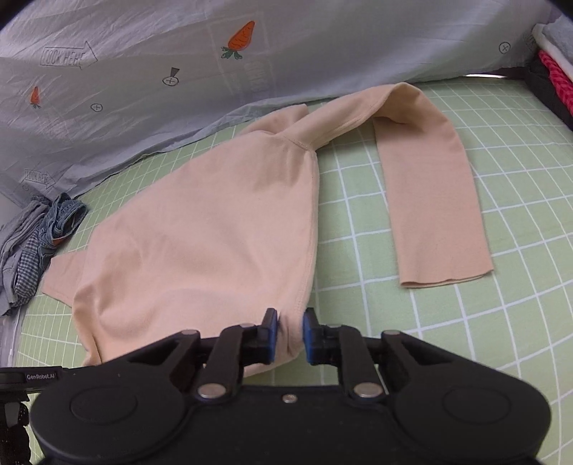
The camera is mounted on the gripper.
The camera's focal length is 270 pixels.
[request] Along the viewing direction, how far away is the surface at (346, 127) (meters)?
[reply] 0.279m
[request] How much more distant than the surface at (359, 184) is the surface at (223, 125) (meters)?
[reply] 0.162m
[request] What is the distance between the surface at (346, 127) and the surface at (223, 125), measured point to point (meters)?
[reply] 0.257m
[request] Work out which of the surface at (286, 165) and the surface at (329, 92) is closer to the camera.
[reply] the surface at (286, 165)
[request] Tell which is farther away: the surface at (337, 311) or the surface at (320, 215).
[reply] the surface at (320, 215)
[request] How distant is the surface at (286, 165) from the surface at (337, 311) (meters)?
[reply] 0.143m
